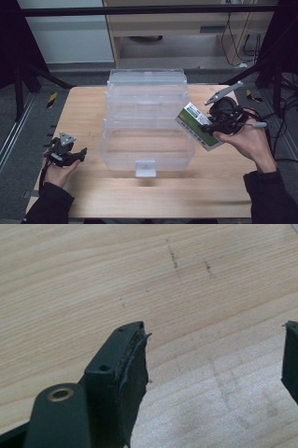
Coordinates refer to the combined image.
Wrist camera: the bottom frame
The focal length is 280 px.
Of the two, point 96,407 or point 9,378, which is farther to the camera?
point 9,378

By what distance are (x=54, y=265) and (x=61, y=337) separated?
0.066m

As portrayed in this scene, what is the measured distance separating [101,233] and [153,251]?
51 mm

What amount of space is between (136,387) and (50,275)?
6.27 inches

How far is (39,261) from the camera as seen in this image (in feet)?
0.755

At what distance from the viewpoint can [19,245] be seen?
0.802 ft

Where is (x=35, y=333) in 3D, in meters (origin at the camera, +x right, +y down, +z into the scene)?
(-0.076, -0.002, 0.200)

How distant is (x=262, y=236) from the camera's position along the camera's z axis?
184 mm

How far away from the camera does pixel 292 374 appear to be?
0.091m

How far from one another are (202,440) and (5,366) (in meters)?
0.135

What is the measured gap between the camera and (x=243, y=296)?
16.9cm

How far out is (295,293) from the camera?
0.525ft

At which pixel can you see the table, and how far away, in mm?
(74, 256), 223 mm

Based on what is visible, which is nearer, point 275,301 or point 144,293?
point 275,301

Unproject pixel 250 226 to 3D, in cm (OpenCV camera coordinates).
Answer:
(7.4, -8.0, 19.1)

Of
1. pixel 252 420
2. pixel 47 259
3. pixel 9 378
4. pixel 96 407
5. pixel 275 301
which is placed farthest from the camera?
pixel 47 259

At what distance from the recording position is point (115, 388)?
2.93 inches

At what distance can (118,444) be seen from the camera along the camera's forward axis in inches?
3.09
